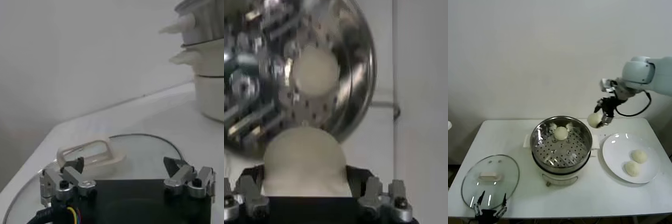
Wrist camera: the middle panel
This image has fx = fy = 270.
Where along the depth axis is the spot at (324,47), counting from the camera? Tell me briefly. -> 44.0 cm or so.
For this image, determine the depth of the steamer at pixel (267,58). Tell me briefly. -> Roughly 40.3 cm.
From this vantage point, how far off is the spot at (256,85)? Answer in a sentence. -> It's 38.8 cm away.
Depth of the spot at (268,126) from the viewer? Answer in a sentence. -> It's roughly 38.5 cm from the lens.
